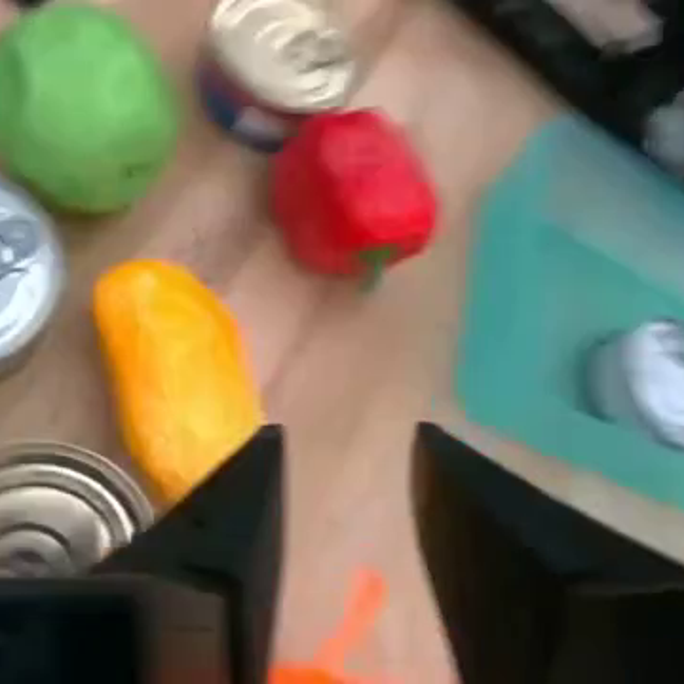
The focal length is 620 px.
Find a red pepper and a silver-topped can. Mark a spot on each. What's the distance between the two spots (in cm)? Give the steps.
Red pepper: pixel (352, 196), depth ≈ 28.2 cm
Silver-topped can: pixel (276, 65), depth ≈ 30.9 cm
Gap in the image plane ≈ 8.1 cm
Depth gap = 30.9 - 28.2 = 2.7 cm
Straight-line distance = √(gap in the image plane² + depth gap²) = √(8.1² + 2.7²) = 8.5 cm
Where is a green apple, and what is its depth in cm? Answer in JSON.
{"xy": [78, 105], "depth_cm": 23.0}
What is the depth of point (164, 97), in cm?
24.7
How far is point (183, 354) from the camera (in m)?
0.234
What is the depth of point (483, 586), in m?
0.074
